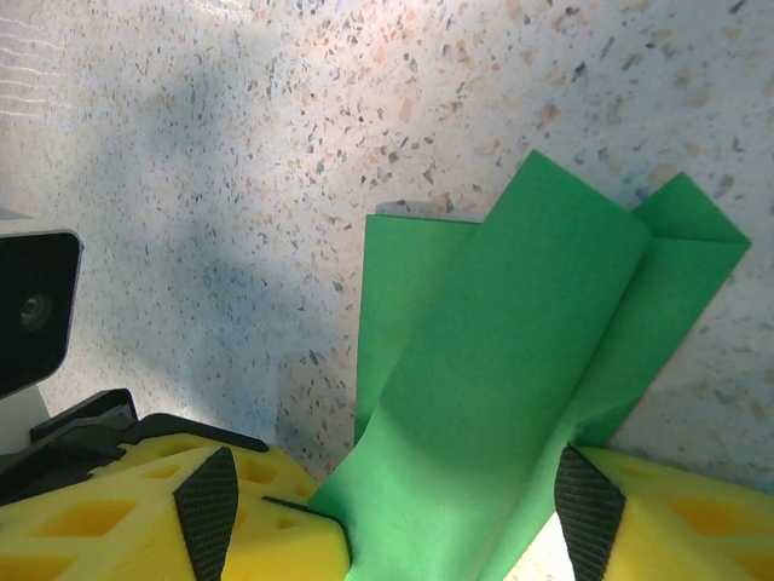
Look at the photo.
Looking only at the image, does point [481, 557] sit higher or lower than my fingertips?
Lower
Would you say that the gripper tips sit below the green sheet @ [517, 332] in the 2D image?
Yes
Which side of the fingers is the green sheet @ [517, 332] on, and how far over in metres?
Right 0.021 m
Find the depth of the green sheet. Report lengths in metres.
0.084 m
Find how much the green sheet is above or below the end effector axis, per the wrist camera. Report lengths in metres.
Up 0.029 m
